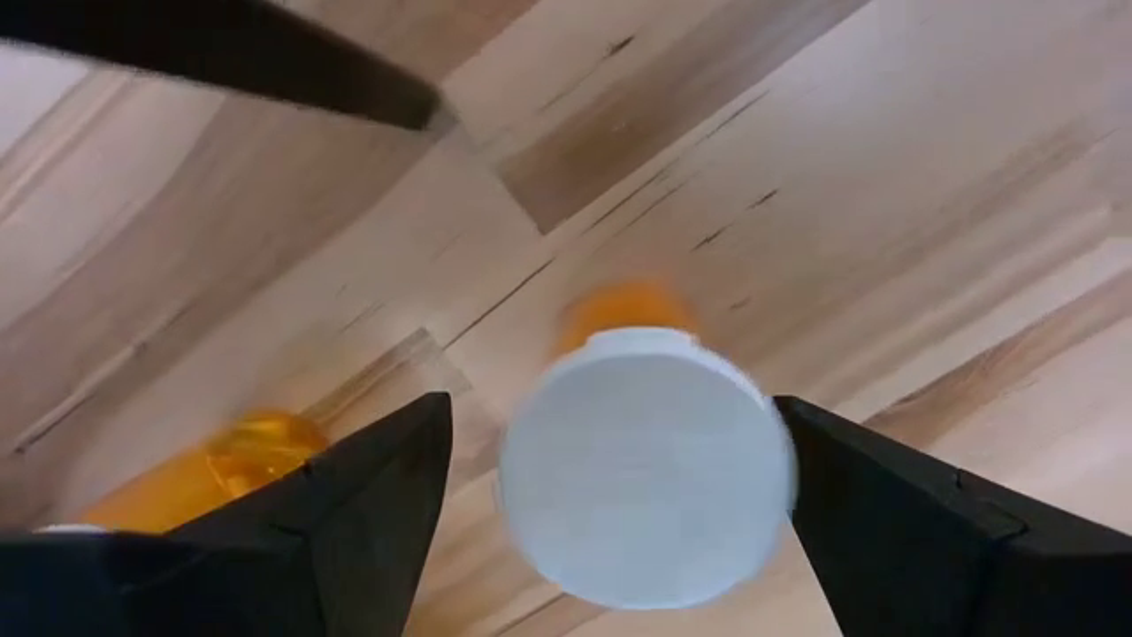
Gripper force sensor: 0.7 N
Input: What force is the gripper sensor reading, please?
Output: 0.7 N
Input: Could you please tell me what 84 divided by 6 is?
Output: 84 divided by 6 is 14.
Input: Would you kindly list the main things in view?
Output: In view are two orange bottles with white caps, black gripper fingers, a dark bar at the upper left and a wooden surface.
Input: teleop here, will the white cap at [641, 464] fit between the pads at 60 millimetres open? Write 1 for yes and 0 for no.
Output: 1
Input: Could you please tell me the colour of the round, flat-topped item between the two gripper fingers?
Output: It is white.
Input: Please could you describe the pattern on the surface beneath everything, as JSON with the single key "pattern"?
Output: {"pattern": "wood grain with dark streaks"}
